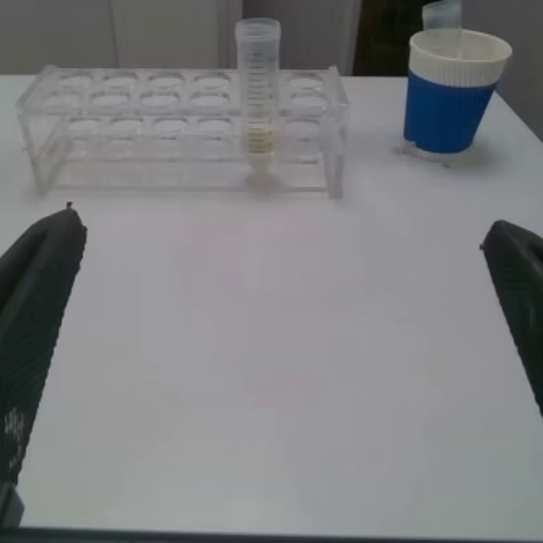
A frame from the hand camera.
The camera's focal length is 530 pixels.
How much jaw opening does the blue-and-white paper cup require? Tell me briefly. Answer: About 6.2 centimetres, judging by the image.
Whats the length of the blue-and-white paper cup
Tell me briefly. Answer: About 10.6 centimetres, I think.
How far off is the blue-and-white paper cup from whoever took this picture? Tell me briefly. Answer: 40.0 centimetres or so.
